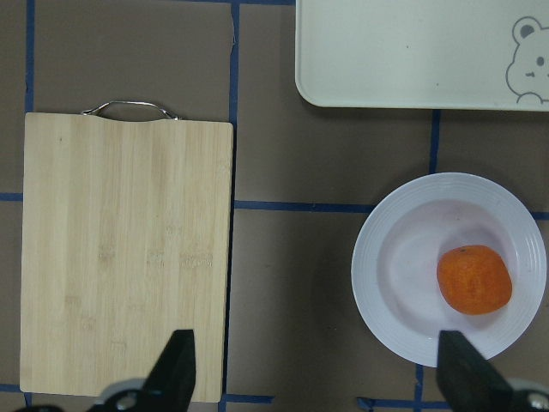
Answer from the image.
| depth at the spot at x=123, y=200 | 46.7 cm |
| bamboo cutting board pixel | x=120, y=258 |
